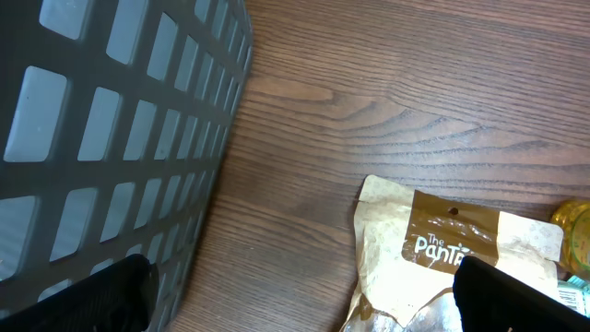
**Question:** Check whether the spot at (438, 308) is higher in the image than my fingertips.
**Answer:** No.

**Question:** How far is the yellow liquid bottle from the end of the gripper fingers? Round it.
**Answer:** About 25 centimeters from the yellow liquid bottle.

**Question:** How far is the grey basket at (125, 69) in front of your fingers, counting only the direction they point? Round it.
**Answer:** Still 5 centimeters.

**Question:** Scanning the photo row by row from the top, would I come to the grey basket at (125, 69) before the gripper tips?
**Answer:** Yes.

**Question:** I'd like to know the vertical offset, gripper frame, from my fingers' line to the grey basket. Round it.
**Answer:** Roughly 6 centimeters up.

